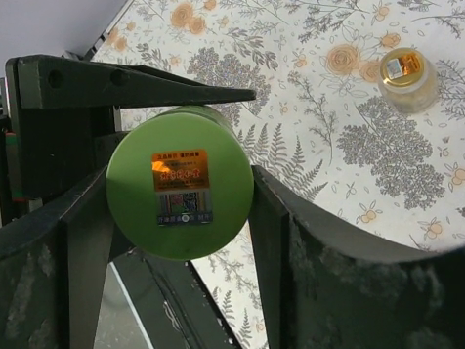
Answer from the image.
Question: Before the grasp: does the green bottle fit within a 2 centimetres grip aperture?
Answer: Nope

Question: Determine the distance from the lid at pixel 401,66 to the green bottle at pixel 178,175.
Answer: 30 centimetres

